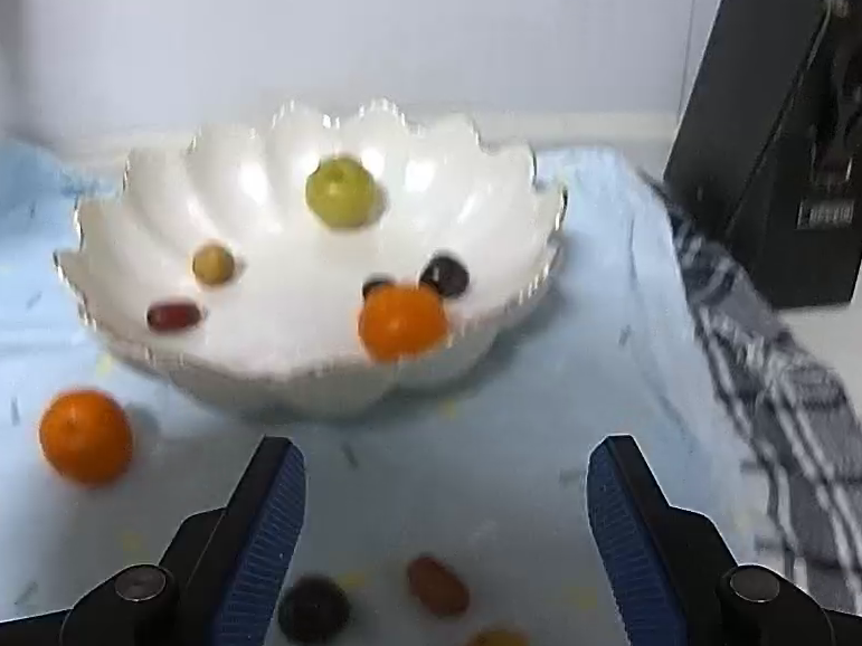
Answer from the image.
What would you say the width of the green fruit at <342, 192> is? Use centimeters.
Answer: 4.5
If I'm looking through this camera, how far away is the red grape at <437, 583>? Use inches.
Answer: 9.5
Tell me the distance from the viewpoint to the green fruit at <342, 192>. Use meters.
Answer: 0.442
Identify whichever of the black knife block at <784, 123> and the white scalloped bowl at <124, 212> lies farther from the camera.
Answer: white scalloped bowl
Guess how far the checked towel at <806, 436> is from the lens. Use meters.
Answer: 0.313
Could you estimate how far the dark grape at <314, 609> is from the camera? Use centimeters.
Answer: 22.3
